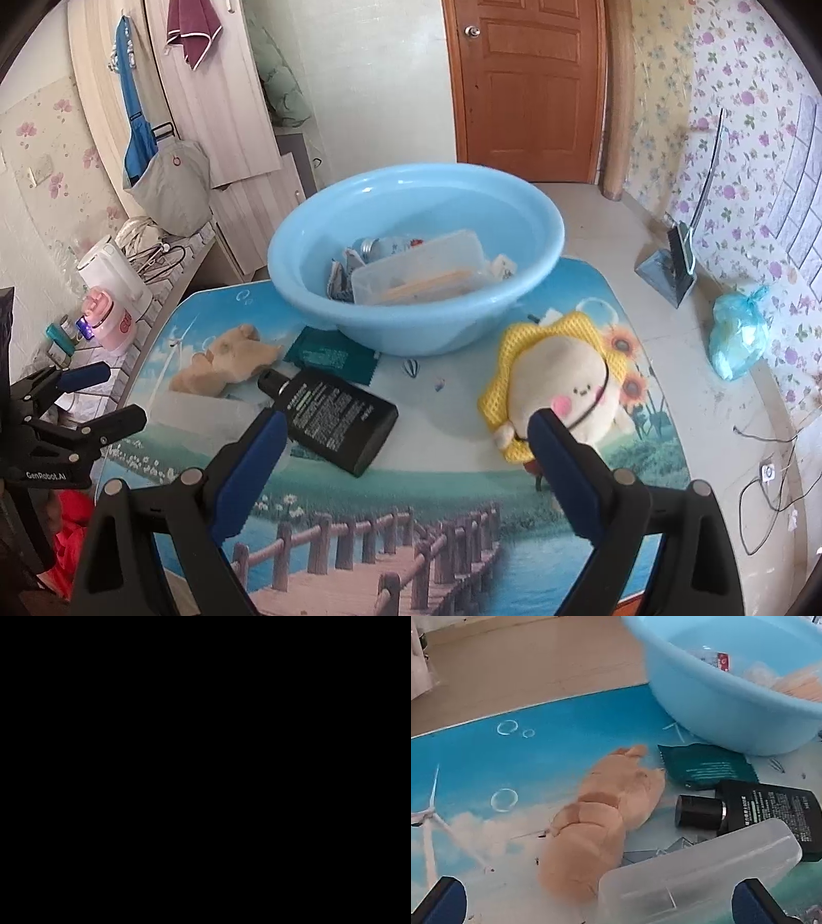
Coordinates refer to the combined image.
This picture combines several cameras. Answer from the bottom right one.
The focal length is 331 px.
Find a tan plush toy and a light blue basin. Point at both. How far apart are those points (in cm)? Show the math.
Tan plush toy: at (596, 835), depth: about 17.8 cm
Light blue basin: at (725, 712), depth: about 23.2 cm
Difference across the image: about 12.8 cm
Depth difference = 23.2 - 17.8 = 5.4 cm
Distance = sqrt(difference across the image^2 + depth difference^2) = sqrt(12.8^2 + 5.4^2) = 13.9 cm
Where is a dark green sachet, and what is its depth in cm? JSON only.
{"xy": [707, 765], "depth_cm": 25.7}
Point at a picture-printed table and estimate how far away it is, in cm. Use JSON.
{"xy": [467, 771], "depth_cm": 25.9}
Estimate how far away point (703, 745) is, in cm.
27.2
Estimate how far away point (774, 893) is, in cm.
20.0
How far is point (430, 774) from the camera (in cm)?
25.6
